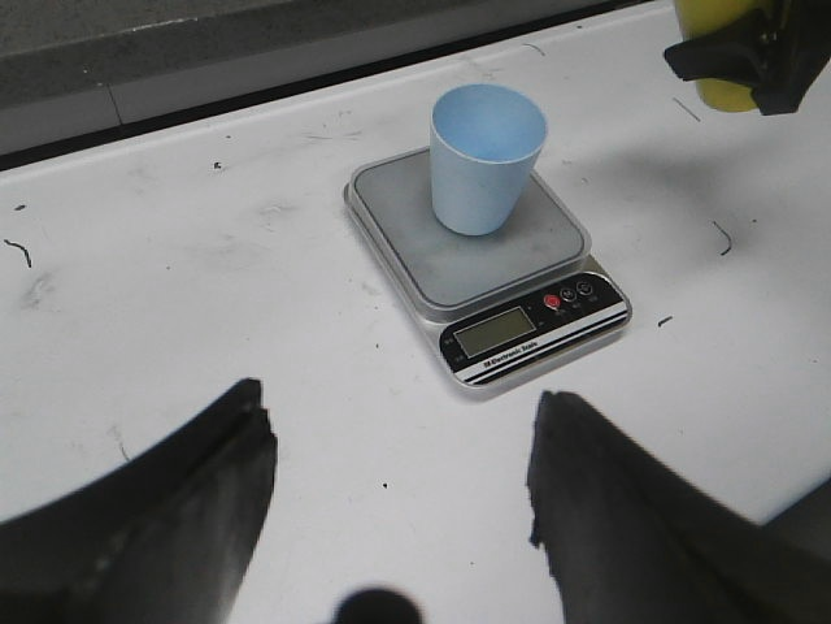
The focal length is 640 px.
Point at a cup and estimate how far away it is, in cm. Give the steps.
Location: (488, 130)
Opposite edges: (488, 85), (488, 233)
Size in pixels = 233 - 85 = 148 px
Real size: about 9.9 cm
Distance from the camera = focal length * real size / size in pixels = 640 * 9.9 / 148 = 42.8 cm
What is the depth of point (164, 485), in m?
0.08
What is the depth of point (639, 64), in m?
0.67
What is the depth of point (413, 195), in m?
0.47
